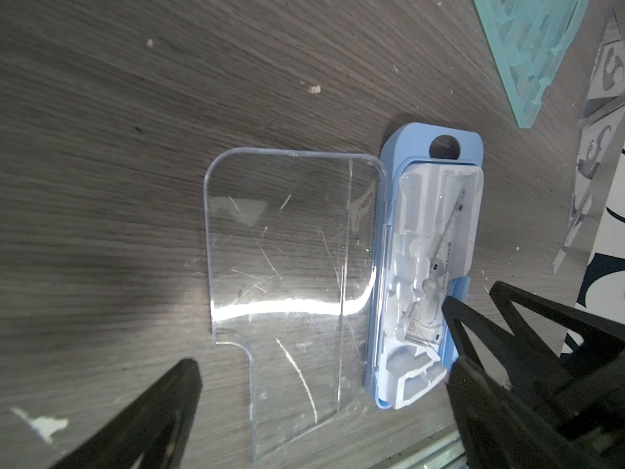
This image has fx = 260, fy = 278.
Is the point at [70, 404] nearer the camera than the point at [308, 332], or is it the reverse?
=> the point at [70, 404]
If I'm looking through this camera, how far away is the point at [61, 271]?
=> 9.6 centimetres
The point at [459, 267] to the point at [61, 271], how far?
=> 23.4 centimetres
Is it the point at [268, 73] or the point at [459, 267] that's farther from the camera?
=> the point at [459, 267]
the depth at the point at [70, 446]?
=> 10.9 centimetres
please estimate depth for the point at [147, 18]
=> 9.4 centimetres
